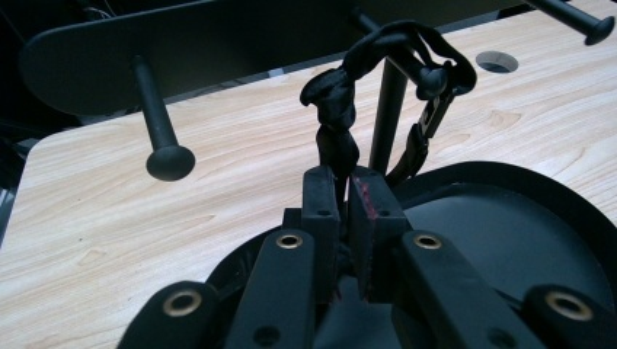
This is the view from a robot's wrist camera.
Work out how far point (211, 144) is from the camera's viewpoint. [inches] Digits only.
12.9
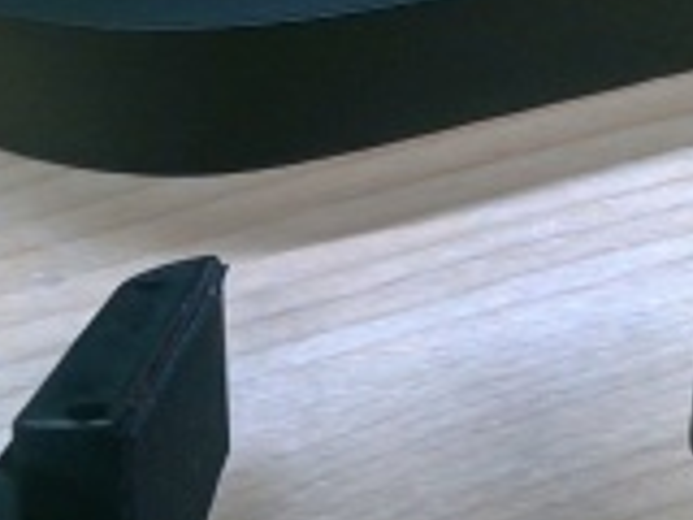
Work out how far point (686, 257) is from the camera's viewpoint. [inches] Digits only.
5.3
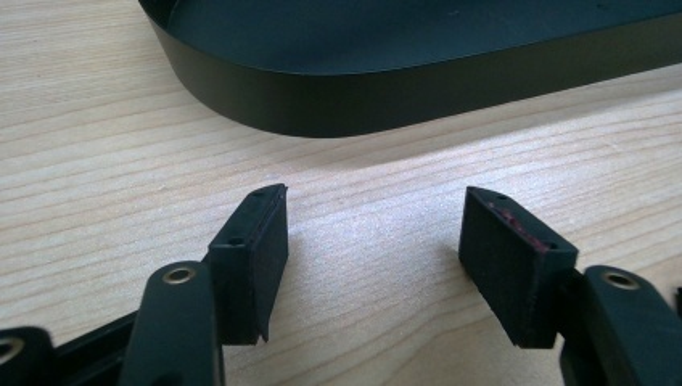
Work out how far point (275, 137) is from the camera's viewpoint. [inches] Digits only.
5.1
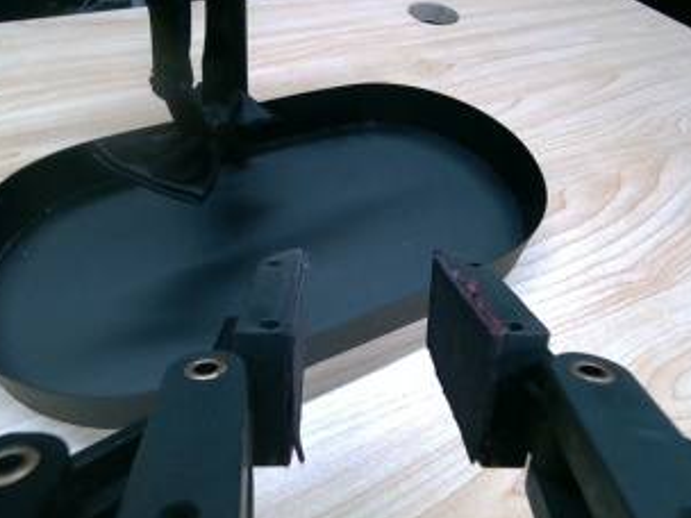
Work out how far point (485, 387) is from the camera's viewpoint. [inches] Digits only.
3.1
